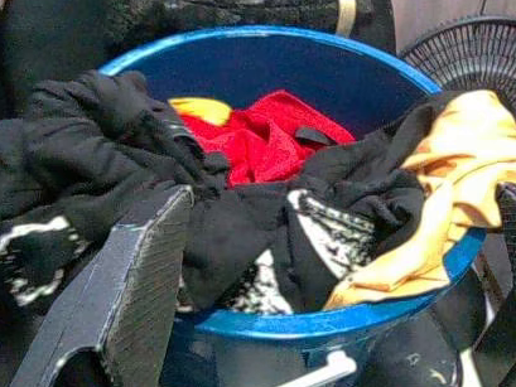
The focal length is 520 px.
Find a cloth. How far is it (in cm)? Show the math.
Position in the image: (208, 109)
Edge pixels: (170, 99), (228, 116)
Span in the image = √((228 − 170)² + (116 − 99)²) = 60 px
Real span ≈ 5.7 cm
Depth = focal length × real span ÷ span in the image = 520 × 5.7 ÷ 60 = 49.4 cm
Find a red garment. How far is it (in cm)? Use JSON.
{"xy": [263, 149], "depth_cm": 43.6}
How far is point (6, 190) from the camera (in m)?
0.246
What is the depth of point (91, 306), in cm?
7.2
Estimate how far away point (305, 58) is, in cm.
48.9
